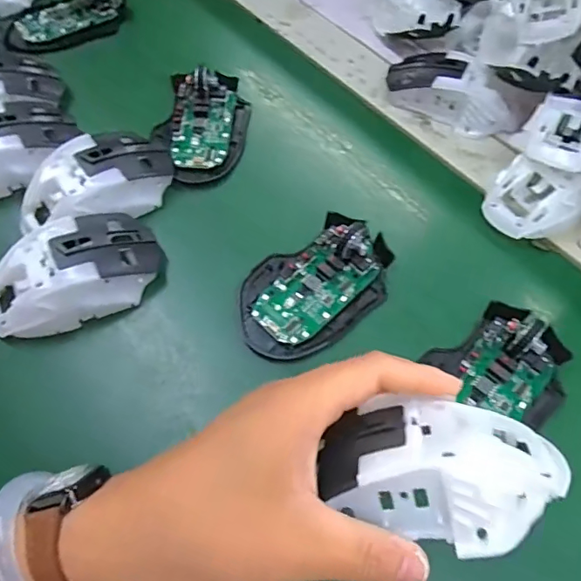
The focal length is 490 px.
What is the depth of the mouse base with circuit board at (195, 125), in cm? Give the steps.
Edge pixels: (200, 66), (200, 185)
Physical size ~ 9.6 cm
Size in pixels = 185 - 66 = 119 px
Distance = focal length * physical size / size in pixels = 490 * 9.6 / 119 = 39.5 cm
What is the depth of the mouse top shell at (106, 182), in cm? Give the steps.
Edge pixels: (25, 189), (174, 169)
Physical size ~ 10.7 cm
Size in pixels = sqrt((174 - 25)**2 + (189 - 169)**2) = 150 px
Distance = focal length * physical size / size in pixels = 490 * 10.7 / 150 = 35.0 cm
